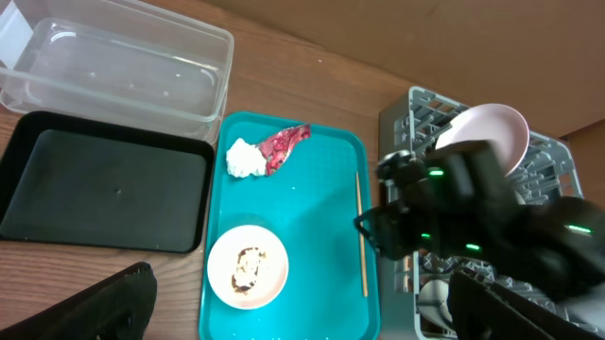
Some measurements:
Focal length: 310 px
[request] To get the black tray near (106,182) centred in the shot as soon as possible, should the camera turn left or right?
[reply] Left
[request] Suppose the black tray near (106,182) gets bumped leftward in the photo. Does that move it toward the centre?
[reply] No
